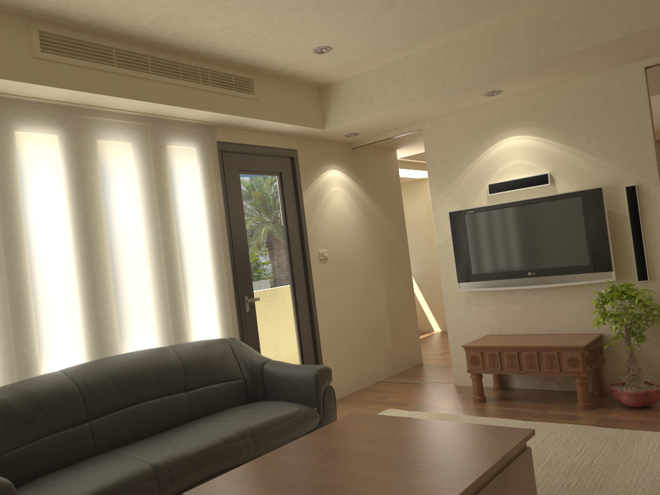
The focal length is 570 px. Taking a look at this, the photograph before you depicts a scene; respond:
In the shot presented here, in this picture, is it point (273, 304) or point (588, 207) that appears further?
point (273, 304)

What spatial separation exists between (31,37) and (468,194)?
3.74 meters

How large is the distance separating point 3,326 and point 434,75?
11.8 ft

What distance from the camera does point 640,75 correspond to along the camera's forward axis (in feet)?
14.5

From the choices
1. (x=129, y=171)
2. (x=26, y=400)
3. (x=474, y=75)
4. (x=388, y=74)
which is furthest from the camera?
(x=388, y=74)

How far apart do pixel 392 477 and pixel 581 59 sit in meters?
3.39

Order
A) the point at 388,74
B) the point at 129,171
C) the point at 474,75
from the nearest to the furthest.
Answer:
1. the point at 129,171
2. the point at 474,75
3. the point at 388,74

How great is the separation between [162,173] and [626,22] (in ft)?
11.1

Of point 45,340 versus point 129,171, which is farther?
point 129,171

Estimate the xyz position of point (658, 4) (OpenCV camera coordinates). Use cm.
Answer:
(210, -155, 365)

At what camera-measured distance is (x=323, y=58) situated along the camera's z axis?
465 centimetres

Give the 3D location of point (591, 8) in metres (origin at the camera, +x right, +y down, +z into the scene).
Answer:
(1.78, -1.63, 3.90)

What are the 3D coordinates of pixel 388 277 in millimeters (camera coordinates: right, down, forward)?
(666, 342, 6527)

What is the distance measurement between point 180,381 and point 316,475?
1650 millimetres

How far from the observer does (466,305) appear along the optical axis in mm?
5466

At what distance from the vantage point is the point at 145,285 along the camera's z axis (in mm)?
4100

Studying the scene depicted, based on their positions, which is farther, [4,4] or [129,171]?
[129,171]

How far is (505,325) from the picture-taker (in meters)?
5.24

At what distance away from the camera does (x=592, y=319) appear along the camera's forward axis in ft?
15.6

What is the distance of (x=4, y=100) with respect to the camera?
3488 mm

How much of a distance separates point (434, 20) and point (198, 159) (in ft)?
6.86

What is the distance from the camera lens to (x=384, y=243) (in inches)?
257

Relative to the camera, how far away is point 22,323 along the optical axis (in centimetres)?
343
